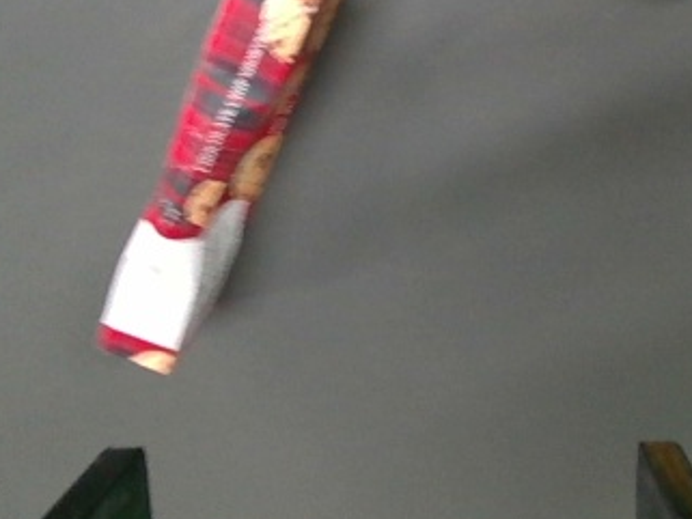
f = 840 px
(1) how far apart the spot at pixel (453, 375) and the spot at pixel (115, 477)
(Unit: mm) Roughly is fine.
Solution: ~456 millimetres
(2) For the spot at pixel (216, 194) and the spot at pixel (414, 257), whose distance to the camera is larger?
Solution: The spot at pixel (414, 257) is further away.
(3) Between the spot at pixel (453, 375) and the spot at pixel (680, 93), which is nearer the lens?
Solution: The spot at pixel (680, 93) is closest.
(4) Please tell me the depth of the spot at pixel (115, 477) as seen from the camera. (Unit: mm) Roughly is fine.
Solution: I'd estimate 146 millimetres.
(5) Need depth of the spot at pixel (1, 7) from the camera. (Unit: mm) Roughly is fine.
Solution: About 510 millimetres from the camera.
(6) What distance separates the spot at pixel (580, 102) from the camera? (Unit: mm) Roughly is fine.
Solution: Looks like 487 millimetres.
